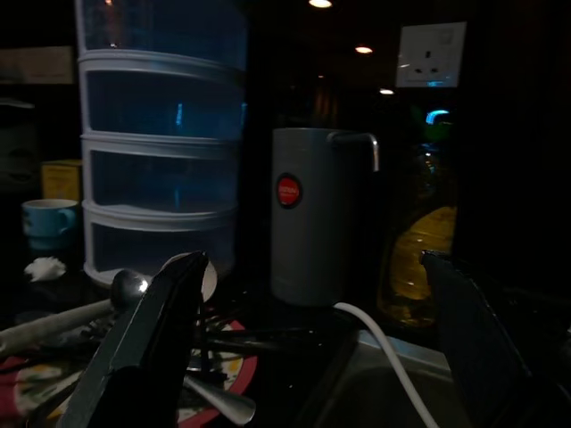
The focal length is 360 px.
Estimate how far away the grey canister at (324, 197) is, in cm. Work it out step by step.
Actual size ~ 23.8 cm
Edge pixels: (322, 306), (326, 130)
Size in the image = sqrt((326 - 322)**2 + (306 - 130)**2) = 176 px
Depth = focal length * actual size / size in the image = 360 * 23.8 / 176 = 48.7 cm
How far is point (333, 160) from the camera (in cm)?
45.3
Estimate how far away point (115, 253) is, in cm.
52.5
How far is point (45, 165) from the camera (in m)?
0.694
